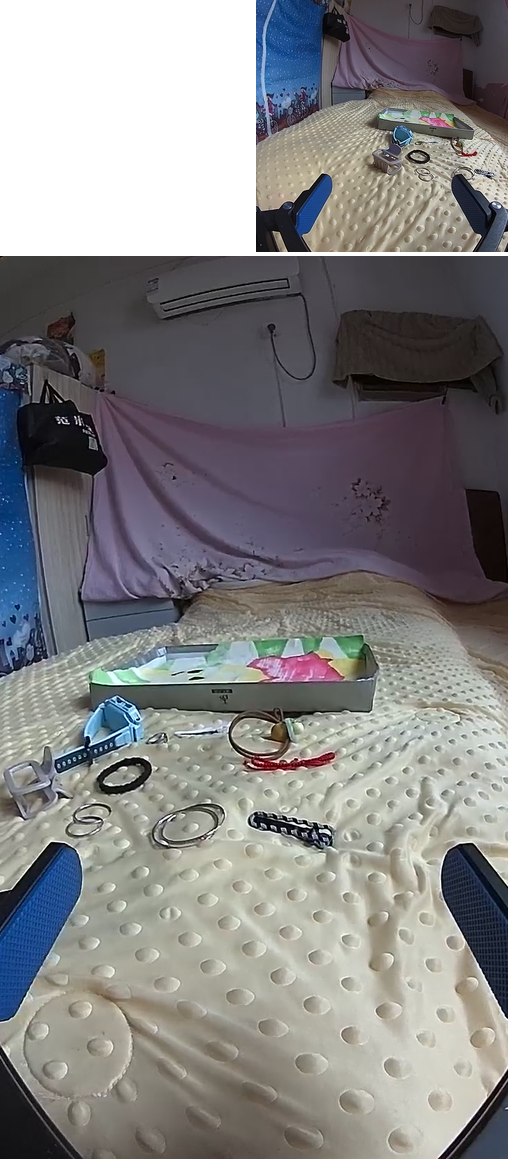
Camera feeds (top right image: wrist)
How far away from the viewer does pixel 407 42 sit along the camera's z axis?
173.7 centimetres

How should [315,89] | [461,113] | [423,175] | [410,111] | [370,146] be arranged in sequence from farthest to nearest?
1. [315,89]
2. [461,113]
3. [410,111]
4. [370,146]
5. [423,175]

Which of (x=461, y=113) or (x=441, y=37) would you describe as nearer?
(x=461, y=113)

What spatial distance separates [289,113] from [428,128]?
0.92 m

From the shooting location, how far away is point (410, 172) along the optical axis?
0.26 metres

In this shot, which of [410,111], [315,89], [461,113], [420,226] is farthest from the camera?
[315,89]

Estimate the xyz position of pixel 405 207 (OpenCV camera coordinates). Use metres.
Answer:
(0.032, 0.117, 0.182)

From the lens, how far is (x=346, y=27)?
1.26m

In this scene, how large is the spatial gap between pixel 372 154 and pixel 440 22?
2095mm

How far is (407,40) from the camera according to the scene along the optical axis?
1.73 metres

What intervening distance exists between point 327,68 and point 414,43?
1202 mm

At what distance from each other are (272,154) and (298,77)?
35.55 inches

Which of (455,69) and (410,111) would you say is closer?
(410,111)

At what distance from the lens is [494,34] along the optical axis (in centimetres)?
104.9

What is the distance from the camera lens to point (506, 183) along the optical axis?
20.6cm

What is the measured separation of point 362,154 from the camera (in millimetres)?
310

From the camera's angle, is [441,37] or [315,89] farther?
[441,37]

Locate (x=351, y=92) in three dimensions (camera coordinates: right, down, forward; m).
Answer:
(-0.363, -0.394, 1.608)

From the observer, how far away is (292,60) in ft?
2.66

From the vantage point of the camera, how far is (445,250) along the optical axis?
0.344ft

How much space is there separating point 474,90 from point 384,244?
7.270 ft

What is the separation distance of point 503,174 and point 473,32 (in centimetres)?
212.5

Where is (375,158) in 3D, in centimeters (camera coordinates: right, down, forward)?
(-1.3, 6.5, 28.4)
